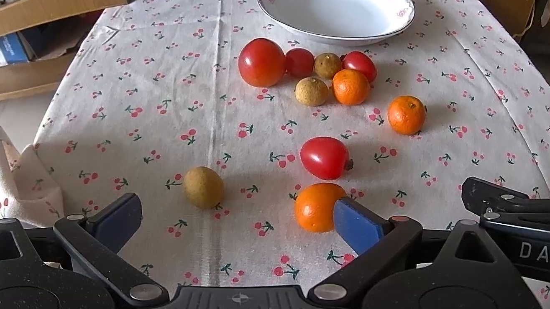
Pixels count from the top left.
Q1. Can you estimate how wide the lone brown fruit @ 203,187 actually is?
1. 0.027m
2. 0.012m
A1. 1

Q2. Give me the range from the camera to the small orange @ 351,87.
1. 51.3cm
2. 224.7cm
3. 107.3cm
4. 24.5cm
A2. 4

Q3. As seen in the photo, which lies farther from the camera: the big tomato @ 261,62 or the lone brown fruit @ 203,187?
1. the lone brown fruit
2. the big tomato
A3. 2

